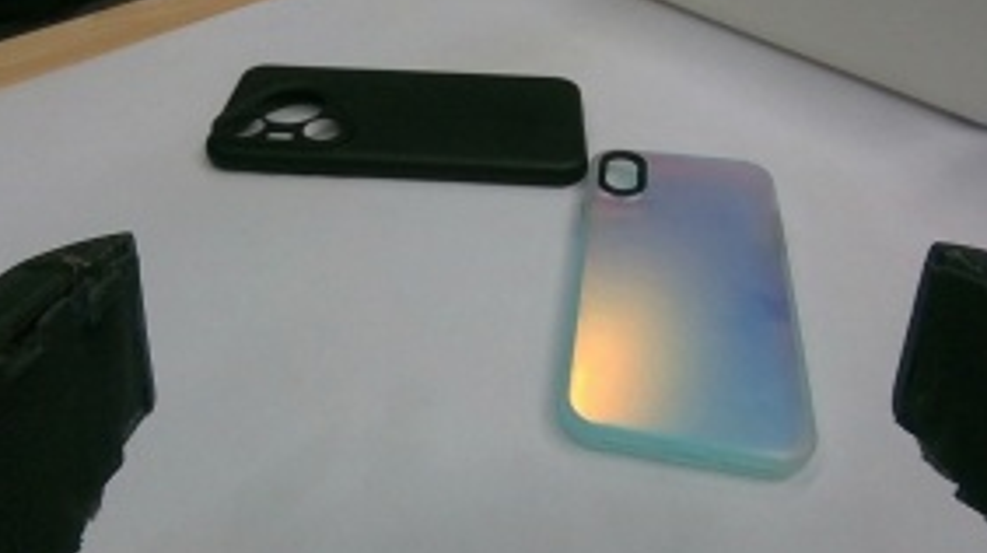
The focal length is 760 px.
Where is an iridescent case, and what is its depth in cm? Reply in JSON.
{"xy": [684, 306], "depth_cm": 25.7}
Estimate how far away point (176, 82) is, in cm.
38.1
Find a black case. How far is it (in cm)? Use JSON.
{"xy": [400, 127], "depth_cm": 33.4}
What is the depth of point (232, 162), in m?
0.324
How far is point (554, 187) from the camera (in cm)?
32.0
